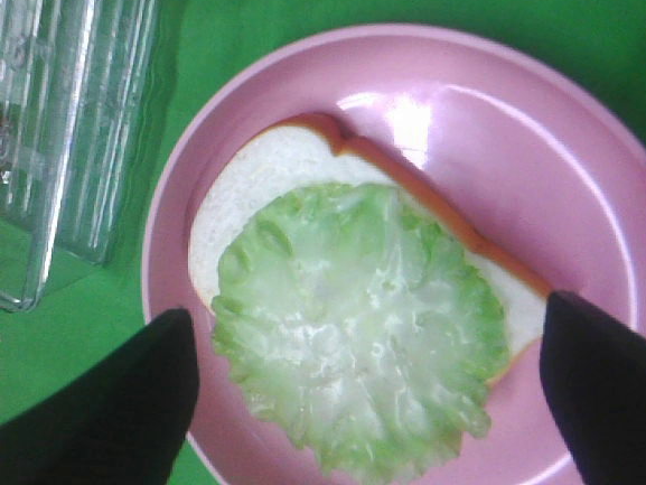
Check whether the end effector's approach axis comes within 4.5 centimetres of the lettuce located at column 358, row 342. Write 1 for yes and 0 for no.
Answer:
0
How far left or right of the fingertips is the bread located at column 263, row 177, in cm? A rough figure will do. Don't use digits.
Answer:
four centimetres to the left
